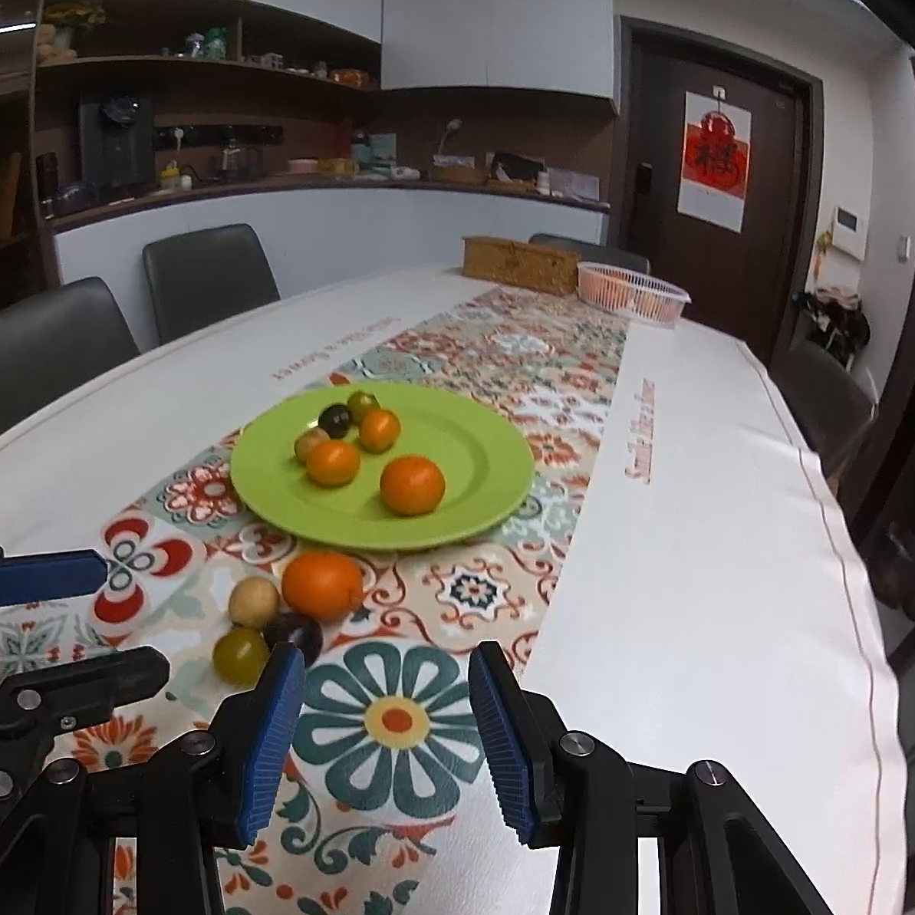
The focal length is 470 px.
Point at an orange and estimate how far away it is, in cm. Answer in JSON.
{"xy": [411, 481], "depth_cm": 28.6}
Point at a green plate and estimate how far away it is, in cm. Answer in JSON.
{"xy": [484, 457], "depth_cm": 34.9}
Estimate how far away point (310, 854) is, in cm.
15.3
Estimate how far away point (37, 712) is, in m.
0.090
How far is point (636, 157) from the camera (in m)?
1.475
